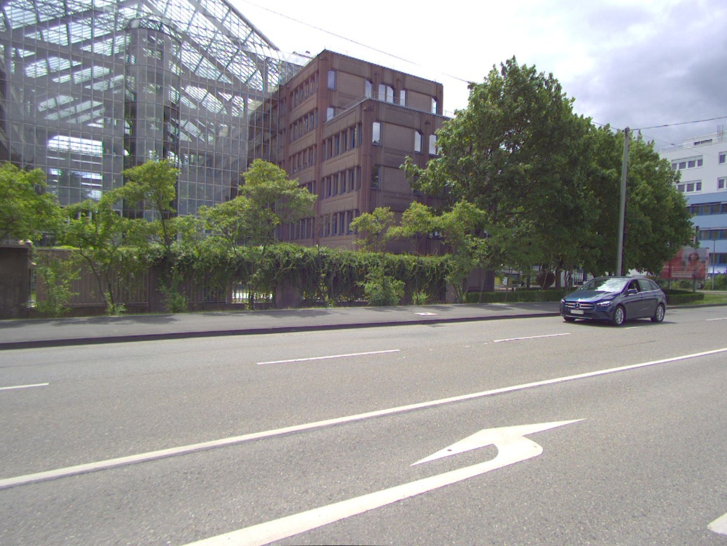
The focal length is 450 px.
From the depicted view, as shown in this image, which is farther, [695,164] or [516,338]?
[695,164]

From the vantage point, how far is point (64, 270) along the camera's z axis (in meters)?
11.9

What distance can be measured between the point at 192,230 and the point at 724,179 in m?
86.9

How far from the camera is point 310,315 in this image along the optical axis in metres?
13.0

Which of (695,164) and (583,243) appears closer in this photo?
(583,243)

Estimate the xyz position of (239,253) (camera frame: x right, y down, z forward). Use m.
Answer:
(-4.69, -0.70, 16.59)

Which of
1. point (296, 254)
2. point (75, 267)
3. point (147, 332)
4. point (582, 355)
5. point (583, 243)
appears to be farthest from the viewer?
point (583, 243)

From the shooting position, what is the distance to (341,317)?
42.3 ft

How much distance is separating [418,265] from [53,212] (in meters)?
14.9

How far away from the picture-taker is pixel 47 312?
12.0 meters

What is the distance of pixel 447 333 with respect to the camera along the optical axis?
37.0ft

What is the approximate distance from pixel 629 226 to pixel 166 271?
84.8 ft

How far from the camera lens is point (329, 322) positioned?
12.1 metres

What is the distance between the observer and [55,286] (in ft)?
38.2

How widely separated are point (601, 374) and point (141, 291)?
47.2ft

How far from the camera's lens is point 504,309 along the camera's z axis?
1699cm

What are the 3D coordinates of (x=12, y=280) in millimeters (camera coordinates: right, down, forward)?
(-10566, 215, 12911)

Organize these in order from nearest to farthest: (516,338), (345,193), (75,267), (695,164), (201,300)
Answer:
(516,338)
(75,267)
(201,300)
(345,193)
(695,164)

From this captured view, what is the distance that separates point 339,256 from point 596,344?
1118cm

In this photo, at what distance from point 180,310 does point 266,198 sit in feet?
15.8

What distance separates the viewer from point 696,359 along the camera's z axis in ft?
27.7

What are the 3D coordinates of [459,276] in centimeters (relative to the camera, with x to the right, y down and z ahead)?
(503, 16, 2389)

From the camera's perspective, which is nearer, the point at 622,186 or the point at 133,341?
the point at 133,341
